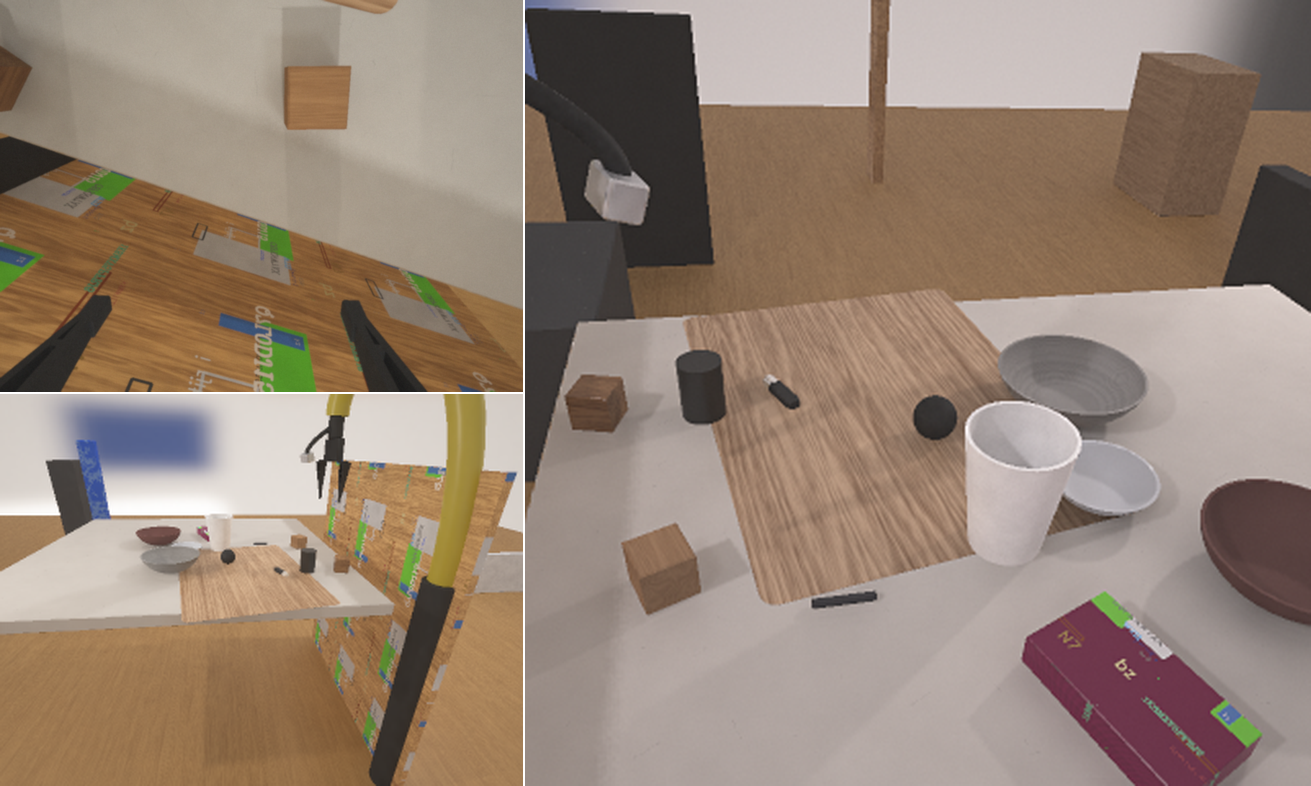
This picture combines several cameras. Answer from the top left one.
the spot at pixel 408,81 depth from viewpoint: 25 cm.
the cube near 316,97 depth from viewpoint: 22 cm.
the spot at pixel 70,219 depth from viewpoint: 47 cm.
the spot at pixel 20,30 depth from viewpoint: 24 cm.
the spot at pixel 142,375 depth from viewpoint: 30 cm.
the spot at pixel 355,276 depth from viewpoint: 63 cm.
